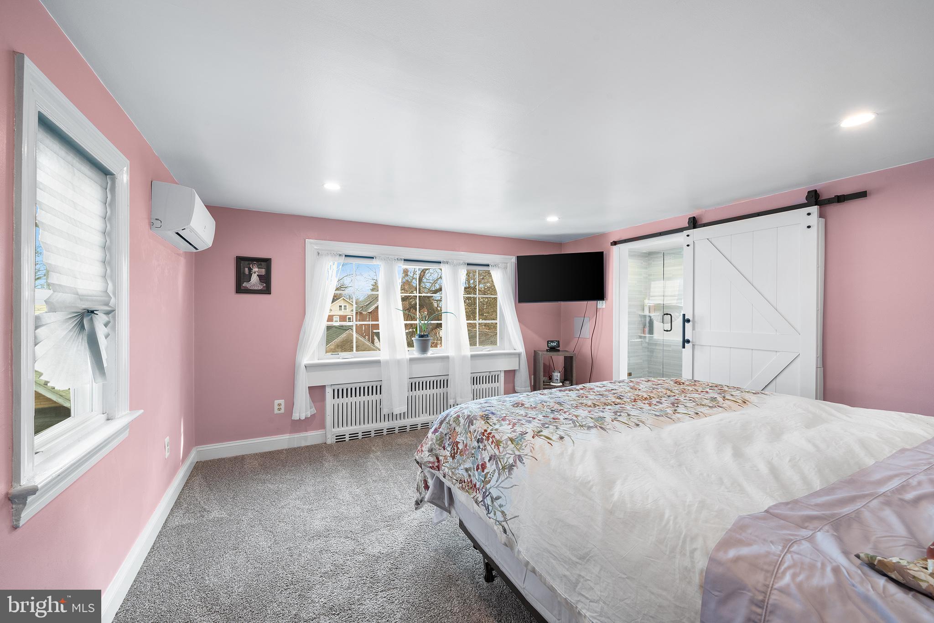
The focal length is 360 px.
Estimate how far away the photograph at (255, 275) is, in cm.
309.4
